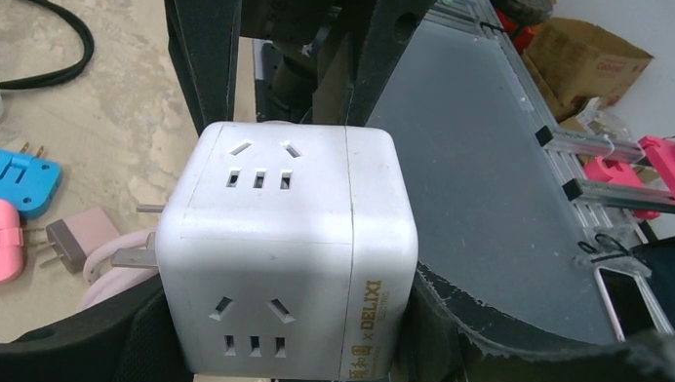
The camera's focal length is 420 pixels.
farther object (the point at column 489, row 20 | the point at column 439, row 309):
point at column 489, row 20
farther object (the point at column 536, row 54 | the point at column 384, row 326):
point at column 536, row 54
depth to the point at column 285, row 269 (inches):
3.5
